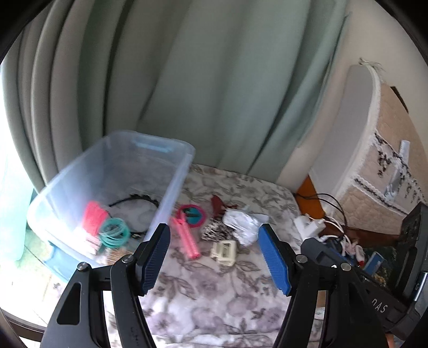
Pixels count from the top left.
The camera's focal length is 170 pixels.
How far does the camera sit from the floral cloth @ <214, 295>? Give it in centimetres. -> 26.1 cm
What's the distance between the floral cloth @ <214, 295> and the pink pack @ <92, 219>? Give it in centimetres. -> 26.5 cm
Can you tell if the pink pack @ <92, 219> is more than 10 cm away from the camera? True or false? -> true
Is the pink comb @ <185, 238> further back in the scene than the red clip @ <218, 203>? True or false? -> false
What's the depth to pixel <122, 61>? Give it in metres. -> 0.290 m
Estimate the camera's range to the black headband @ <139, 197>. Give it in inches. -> 15.7 in
